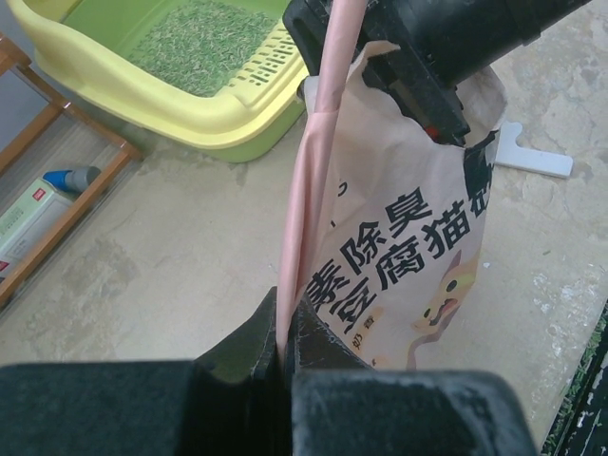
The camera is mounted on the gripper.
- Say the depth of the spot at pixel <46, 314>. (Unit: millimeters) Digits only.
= 413
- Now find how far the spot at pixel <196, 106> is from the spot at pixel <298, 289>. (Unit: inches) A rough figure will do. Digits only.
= 11
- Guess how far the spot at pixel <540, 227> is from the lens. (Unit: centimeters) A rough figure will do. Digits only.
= 35
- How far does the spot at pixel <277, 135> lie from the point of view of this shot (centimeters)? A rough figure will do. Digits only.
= 42
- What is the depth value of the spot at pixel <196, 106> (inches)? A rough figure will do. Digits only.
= 14
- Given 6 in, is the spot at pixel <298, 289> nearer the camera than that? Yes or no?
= yes
